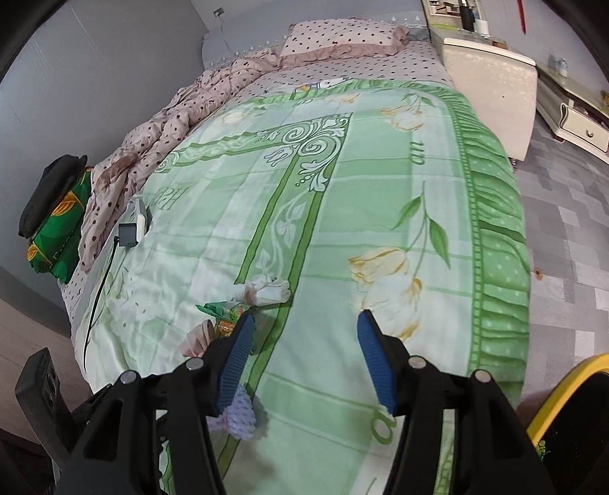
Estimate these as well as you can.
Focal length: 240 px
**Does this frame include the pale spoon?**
Nope.

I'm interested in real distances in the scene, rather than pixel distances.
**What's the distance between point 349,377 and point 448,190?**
Just about 26.2 cm.

